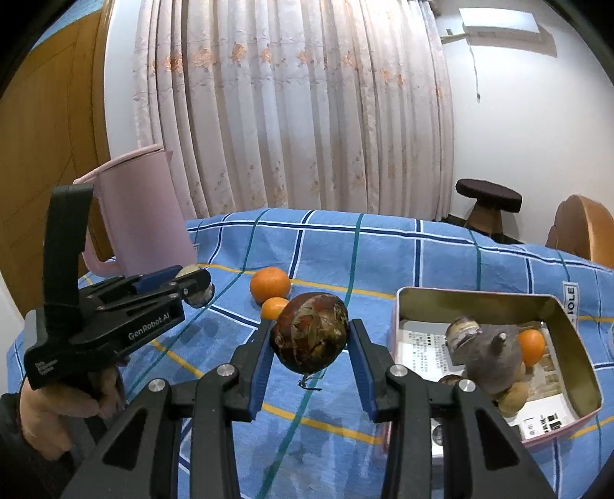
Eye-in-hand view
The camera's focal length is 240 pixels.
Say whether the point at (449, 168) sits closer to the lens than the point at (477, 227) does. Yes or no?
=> No.
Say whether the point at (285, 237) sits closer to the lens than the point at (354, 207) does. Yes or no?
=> Yes.
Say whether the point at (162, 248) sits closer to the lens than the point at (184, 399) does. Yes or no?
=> No.
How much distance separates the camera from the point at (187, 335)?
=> Around 229 mm.
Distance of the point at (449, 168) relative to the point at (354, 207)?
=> Around 1366 mm.
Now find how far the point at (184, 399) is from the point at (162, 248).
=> Around 305 mm.
